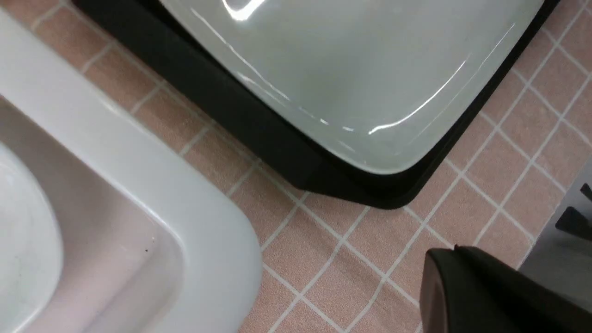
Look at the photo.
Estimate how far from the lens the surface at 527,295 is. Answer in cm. 9.5
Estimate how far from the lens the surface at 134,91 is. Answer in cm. 26.1
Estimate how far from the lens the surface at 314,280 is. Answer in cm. 27.3
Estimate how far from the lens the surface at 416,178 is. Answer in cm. 28.5
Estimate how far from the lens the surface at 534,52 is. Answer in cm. 33.5
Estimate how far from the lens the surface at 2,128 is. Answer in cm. 24.2
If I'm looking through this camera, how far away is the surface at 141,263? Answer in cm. 25.2
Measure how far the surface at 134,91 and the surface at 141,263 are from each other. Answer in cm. 10.6
